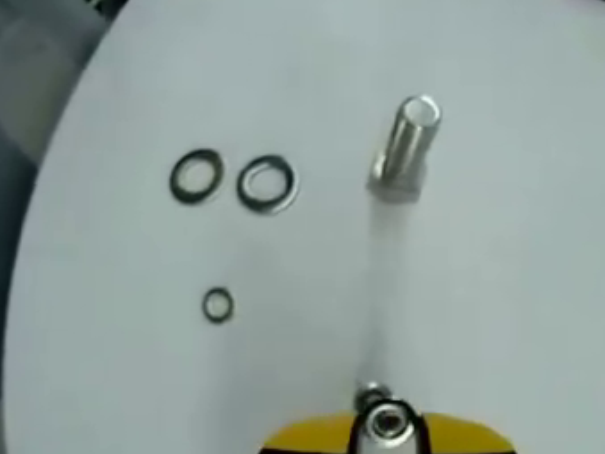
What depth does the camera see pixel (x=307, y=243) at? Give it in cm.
20.0 cm
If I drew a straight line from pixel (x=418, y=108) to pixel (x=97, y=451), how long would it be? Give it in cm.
25.1 cm
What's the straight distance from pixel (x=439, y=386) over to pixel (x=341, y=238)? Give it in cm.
9.3 cm
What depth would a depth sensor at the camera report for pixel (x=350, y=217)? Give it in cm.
20.3 cm
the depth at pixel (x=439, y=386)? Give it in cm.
17.0 cm
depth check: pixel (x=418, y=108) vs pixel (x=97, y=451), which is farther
pixel (x=97, y=451)
